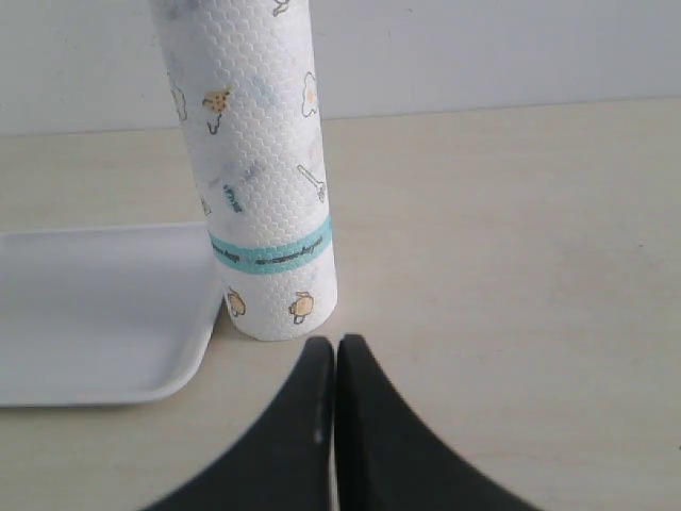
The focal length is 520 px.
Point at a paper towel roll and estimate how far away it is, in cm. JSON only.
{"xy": [237, 55], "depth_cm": 25.7}
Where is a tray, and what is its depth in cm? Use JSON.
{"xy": [110, 309], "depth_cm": 40.6}
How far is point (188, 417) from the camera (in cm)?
32.0
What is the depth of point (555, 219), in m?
0.45
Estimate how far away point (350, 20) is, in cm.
60.8
